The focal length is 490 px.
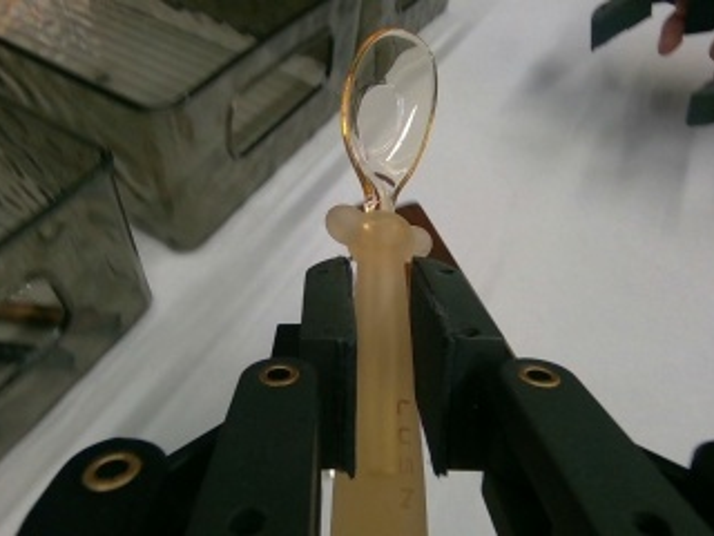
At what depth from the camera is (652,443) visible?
195mm

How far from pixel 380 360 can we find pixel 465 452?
0.020 metres

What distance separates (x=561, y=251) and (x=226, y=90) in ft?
0.583

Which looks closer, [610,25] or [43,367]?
[43,367]

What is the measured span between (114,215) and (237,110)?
7.0cm

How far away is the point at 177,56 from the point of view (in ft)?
1.004

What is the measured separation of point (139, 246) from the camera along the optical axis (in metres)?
0.214

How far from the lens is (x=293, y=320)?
0.672 ft

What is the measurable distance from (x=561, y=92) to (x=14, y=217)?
33.8cm

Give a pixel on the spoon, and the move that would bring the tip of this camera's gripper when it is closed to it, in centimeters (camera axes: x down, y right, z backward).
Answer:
[389, 101], offset (-5.2, 0.4, -1.5)

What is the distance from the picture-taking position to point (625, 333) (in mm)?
225

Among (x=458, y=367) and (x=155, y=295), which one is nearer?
(x=458, y=367)

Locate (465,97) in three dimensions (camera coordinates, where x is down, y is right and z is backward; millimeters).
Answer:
(-112, 71, -321)

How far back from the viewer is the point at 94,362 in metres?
0.177

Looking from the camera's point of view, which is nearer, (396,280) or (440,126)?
(396,280)

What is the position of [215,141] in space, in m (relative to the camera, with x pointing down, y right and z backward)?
(-0.050, -0.056, -0.189)

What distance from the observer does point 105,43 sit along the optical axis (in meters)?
0.304

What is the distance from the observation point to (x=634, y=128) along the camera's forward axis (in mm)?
325
